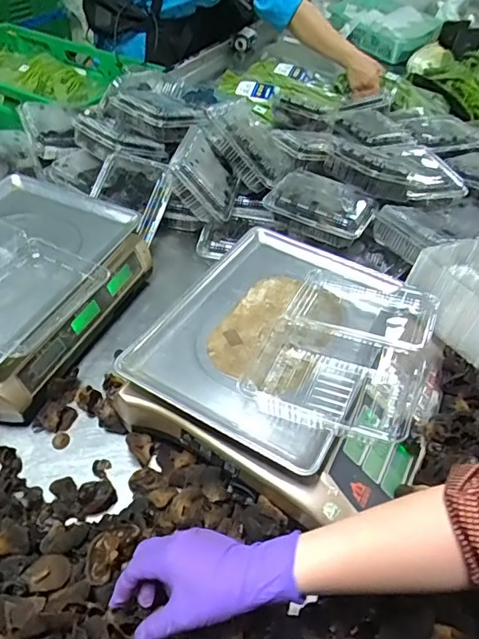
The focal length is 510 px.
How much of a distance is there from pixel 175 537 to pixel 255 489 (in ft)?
0.44

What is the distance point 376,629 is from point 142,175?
738 mm

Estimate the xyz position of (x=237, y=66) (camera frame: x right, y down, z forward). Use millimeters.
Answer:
(-5, -759, 1538)

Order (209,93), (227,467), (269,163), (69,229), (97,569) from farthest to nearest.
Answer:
(209,93) > (269,163) > (69,229) > (227,467) > (97,569)

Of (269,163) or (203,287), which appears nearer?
(203,287)

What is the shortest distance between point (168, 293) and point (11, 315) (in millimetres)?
277

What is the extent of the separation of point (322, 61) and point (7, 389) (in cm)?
107.6

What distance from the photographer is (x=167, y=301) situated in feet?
2.79

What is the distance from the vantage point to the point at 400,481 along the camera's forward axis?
0.60 meters

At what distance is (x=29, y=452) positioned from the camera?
0.63 m

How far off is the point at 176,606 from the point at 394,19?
1.56 metres

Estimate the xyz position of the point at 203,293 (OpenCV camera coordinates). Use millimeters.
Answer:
(-47, -35, 683)

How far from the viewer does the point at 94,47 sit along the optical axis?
146.6 centimetres

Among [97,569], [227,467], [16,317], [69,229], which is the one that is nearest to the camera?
[97,569]

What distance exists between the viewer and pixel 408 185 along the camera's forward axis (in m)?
0.88

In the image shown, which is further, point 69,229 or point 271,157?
point 271,157

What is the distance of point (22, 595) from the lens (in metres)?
0.47

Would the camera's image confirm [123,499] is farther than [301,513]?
Yes

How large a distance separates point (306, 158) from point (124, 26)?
86.6 cm

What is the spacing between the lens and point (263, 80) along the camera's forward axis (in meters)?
1.28

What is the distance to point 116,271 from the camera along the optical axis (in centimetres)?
76.7

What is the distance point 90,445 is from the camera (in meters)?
0.64

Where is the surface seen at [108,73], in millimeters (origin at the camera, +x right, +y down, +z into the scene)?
(-379, -712, 1482)
